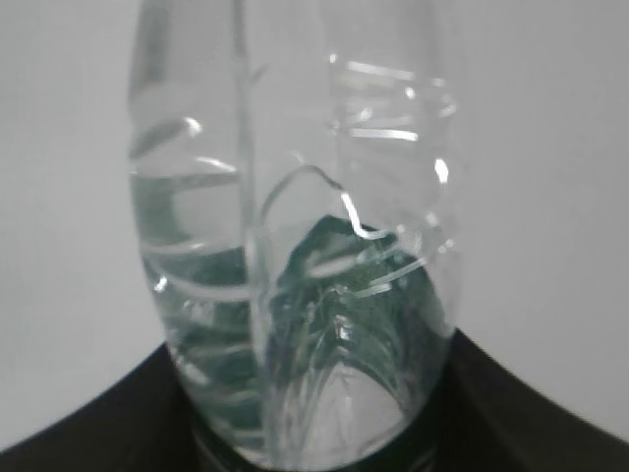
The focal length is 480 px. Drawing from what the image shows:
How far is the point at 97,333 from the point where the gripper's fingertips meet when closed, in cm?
29.6

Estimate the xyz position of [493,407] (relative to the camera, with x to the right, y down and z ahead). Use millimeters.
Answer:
(27, 29, 74)

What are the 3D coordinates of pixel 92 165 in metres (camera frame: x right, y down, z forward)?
(-0.162, -0.038, 0.352)

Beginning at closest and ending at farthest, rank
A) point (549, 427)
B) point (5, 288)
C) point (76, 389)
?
point (549, 427), point (5, 288), point (76, 389)

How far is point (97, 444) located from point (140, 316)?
0.377 m

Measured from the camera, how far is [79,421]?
71mm

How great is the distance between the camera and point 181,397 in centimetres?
8.2

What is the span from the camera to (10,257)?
28.1 cm

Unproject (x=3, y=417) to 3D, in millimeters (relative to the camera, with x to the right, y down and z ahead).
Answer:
(-179, 114, 277)

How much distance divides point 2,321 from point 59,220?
0.072 meters

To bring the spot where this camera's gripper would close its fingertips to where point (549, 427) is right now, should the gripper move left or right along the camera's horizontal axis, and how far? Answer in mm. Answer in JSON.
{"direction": "right", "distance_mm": 34}

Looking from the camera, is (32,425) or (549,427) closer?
(549,427)

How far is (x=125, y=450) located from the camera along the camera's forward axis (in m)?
0.062

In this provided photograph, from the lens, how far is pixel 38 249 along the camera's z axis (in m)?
0.302

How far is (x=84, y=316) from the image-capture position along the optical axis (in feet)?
1.135

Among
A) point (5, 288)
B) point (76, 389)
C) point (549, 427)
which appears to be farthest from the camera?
point (76, 389)

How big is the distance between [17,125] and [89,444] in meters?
0.277

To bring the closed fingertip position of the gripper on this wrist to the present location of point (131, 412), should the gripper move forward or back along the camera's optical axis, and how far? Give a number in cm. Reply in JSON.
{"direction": "back", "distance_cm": 4.9}

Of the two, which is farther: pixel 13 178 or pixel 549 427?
pixel 13 178

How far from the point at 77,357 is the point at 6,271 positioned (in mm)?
91

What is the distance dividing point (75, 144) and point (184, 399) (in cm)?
29.9

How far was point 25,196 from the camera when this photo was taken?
0.291m

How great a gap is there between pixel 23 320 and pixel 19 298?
0.014 m

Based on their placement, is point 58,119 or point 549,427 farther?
point 58,119

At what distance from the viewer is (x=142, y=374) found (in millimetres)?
86

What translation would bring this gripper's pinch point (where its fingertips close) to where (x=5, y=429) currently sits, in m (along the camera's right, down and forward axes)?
(-0.177, 0.096, 0.157)

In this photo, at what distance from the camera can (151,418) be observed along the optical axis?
0.071m
